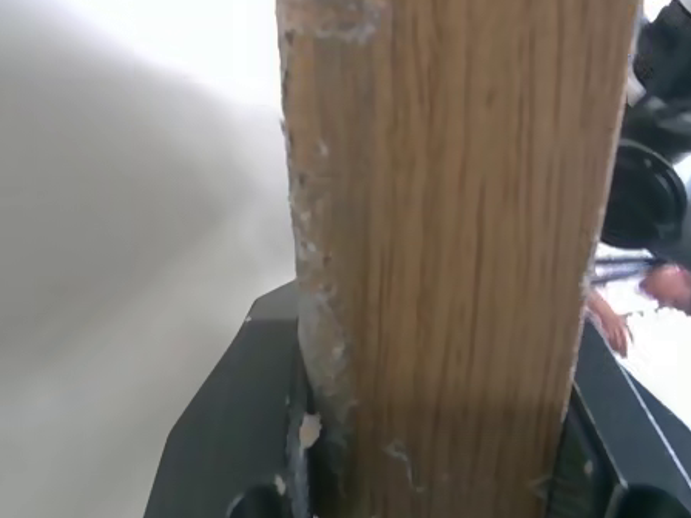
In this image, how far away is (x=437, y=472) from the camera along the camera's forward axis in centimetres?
6.5

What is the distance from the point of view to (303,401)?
0.211ft

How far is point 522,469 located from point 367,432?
0.016 m

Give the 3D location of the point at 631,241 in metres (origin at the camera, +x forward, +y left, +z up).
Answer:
(0.374, -0.175, 0.011)

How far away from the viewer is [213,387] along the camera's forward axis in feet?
0.212

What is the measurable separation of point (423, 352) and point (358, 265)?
10 millimetres

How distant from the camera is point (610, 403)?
61 mm

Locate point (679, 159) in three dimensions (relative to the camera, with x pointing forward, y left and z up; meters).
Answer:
(0.332, -0.182, 0.054)

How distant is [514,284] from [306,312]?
0.021m

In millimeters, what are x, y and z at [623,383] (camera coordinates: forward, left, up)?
(63, -29, -13)

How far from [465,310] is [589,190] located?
0.052ft

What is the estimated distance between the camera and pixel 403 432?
63 mm

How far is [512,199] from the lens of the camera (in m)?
0.055

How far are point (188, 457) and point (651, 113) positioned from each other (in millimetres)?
327

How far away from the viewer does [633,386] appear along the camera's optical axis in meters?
0.062

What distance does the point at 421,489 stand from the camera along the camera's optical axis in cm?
6.6

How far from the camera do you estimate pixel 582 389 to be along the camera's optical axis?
2.47 inches
